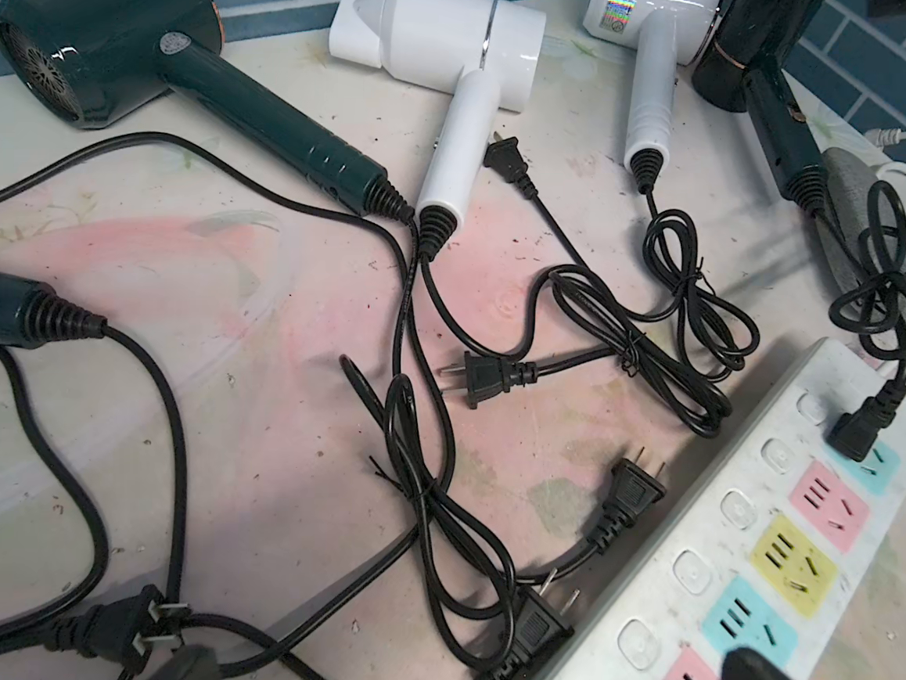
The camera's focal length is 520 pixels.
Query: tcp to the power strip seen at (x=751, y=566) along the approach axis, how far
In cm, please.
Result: 11.0 cm.
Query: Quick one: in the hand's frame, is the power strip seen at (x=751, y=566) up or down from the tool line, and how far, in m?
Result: 0.102 m down.
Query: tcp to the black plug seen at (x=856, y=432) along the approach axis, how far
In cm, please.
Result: 16.4 cm.
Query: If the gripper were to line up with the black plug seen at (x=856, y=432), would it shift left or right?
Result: Right.
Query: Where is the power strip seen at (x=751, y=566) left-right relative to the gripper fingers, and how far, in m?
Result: 0.128 m right.
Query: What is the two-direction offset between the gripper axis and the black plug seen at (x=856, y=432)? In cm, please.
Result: 20.1 cm right and 7.1 cm down.
